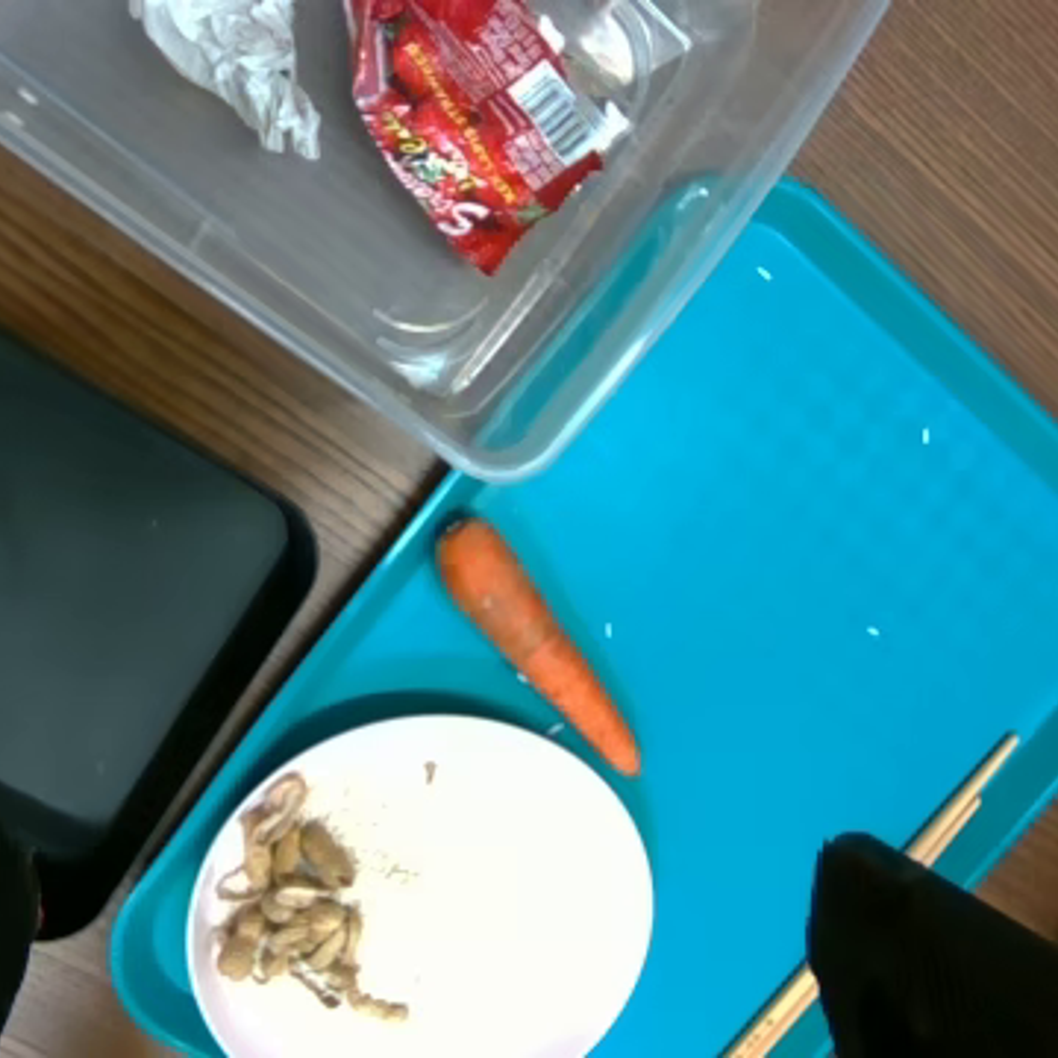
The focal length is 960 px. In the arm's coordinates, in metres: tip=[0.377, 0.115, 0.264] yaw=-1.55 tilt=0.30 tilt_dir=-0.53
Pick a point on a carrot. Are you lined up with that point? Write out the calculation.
Carrot: pixel (492, 589)
Going straight down, the gripper lands at: (307, 480)
Offset right in the image ~ 0.064 m
Offset up in the image ~ -0.036 m
Image right, in the arm's axes = (cos(yaw), sin(yaw)) = (cos(-1.55), sin(-1.55)) = (0.021, -1.000)
Image up, in the arm's axes = (-sin(yaw), cos(yaw)) = (1.000, 0.021)
Move = offset right * image right + offset up * image up = 0.064 * (0.021, -1.000) + (-0.036) * (1.000, 0.021) = (-0.035, -0.065) m
New position = tip + move = (0.377, 0.115) + (-0.035, -0.065) = (0.342, 0.050) m
Length of the move = sqrt((-0.035)**2 + (-0.065)**2) = 0.074 m
Lined up (within 0.02 m)? 0.074 >= 0.02, so no
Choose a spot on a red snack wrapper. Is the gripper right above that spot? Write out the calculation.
Red snack wrapper: pixel (486, 127)
Going straight down, the gripper lands at: (307, 480)
Offset right in the image ~ 0.060 m
Offset up in the image ~ 0.120 m
Image right, in the arm's axes = (cos(yaw), sin(yaw)) = (cos(-1.55), sin(-1.55)) = (0.021, -1.000)
Image up, in the arm's axes = (-sin(yaw), cos(yaw)) = (1.000, 0.021)
Move = offset right * image right + offset up * image up = 0.060 * (0.021, -1.000) + 0.120 * (1.000, 0.021) = (0.121, -0.057) m
New position = tip + move = (0.377, 0.115) + (0.121, -0.057) = (0.498, 0.058) m
Length of the move = sqrt(0.121**2 + (-0.057)**2) = 0.134 m
Lined up (within 0.02 m)? 0.134 >= 0.02, so no
